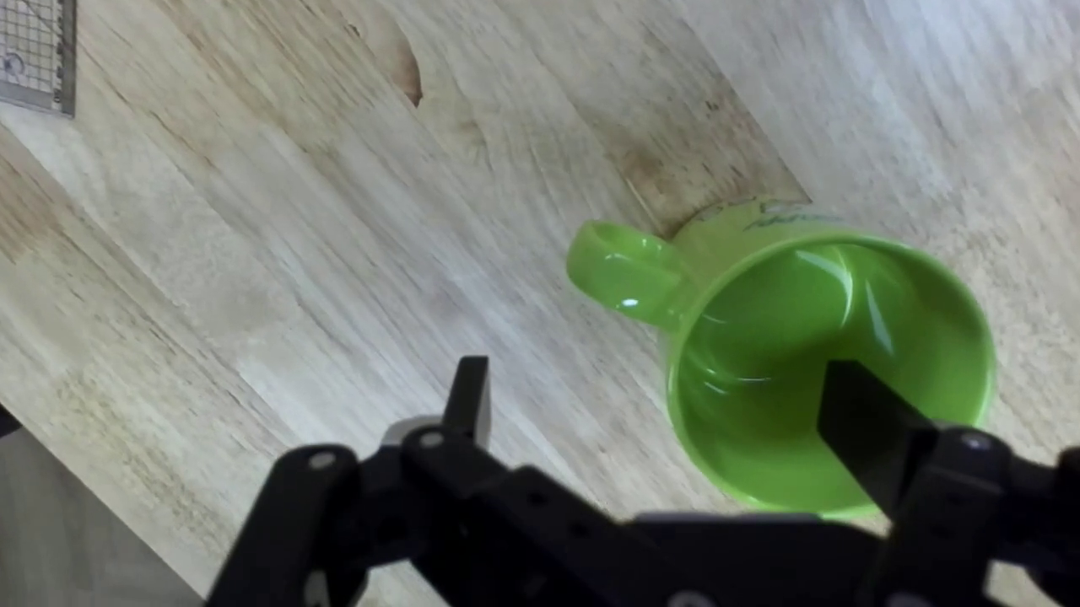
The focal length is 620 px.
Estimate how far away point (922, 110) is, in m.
0.233
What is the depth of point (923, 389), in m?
0.190
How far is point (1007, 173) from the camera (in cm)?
23.6
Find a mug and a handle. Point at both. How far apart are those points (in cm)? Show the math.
Mug: pixel (778, 292), depth ≈ 24.9 cm
Handle: pixel (624, 266), depth ≈ 18.7 cm
Gap across the image ≈ 7.0 cm
Depth gap = 24.9 - 18.7 = 6.2 cm
Straight-line distance = √(gap across the image² + depth gap²) = √(7.0² + 6.2²) = 9.4 cm
